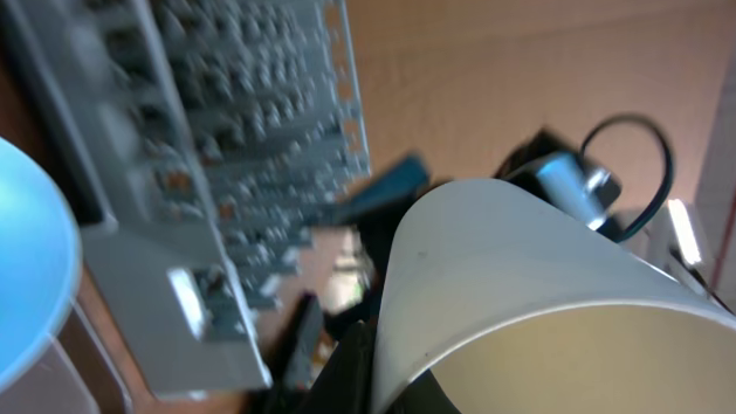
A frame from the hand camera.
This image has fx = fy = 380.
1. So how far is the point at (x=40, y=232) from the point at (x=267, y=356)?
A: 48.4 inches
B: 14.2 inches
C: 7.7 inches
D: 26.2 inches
B
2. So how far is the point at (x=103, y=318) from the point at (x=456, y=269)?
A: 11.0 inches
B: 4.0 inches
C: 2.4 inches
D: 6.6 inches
A
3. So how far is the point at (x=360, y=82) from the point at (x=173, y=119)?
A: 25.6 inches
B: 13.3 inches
A
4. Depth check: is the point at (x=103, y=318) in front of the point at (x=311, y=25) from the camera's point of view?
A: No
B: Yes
B
